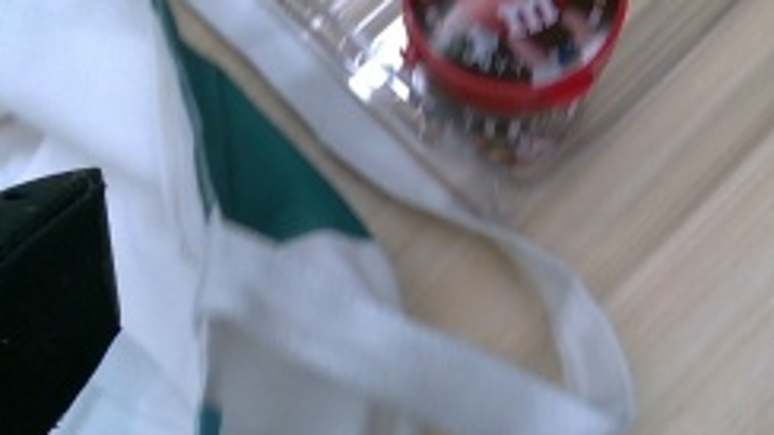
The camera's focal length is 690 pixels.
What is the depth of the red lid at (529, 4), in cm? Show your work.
Real size ≈ 6.2 cm
Edges: (404, 4), (626, 4)
Size in pixels = 626 - 404 = 222 px
Distance from the camera = focal length · real size / size in pixels = 690 · 6.2 / 222 = 19.3 cm
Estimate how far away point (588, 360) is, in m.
0.23
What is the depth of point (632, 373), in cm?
24.3
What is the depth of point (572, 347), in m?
0.23
